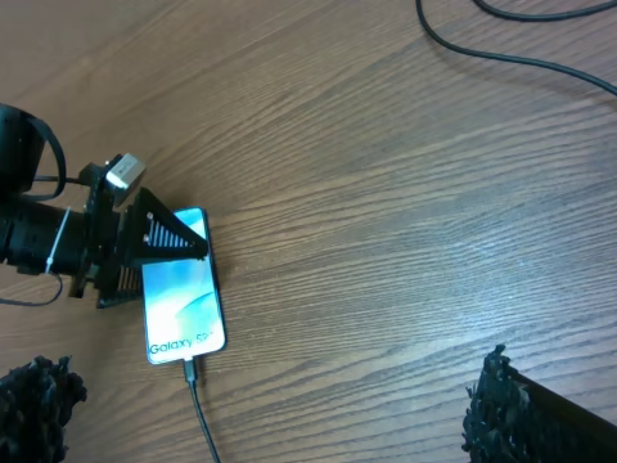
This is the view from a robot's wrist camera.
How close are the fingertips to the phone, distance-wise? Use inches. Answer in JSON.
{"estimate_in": 13.3}
